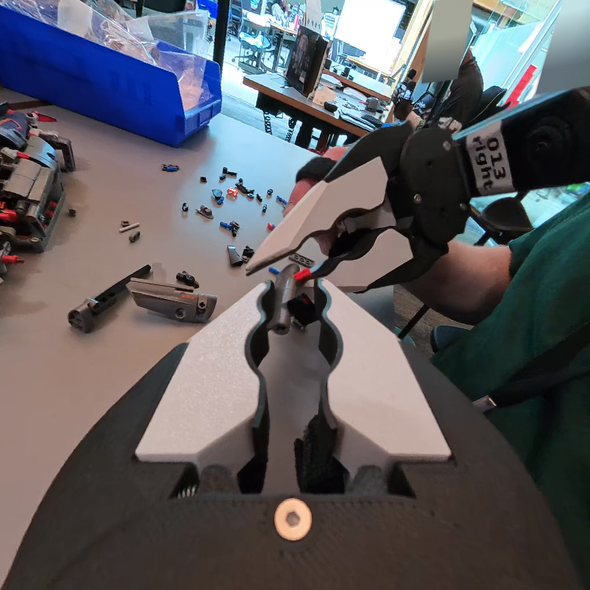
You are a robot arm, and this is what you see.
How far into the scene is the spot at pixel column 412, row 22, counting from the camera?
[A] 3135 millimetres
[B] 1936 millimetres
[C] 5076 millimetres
C
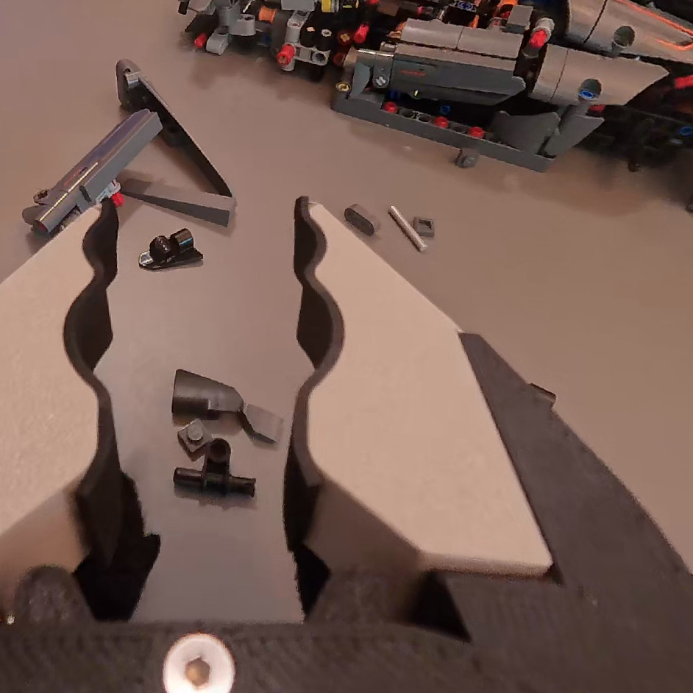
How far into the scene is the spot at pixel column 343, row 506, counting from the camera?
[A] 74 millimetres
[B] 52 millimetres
A
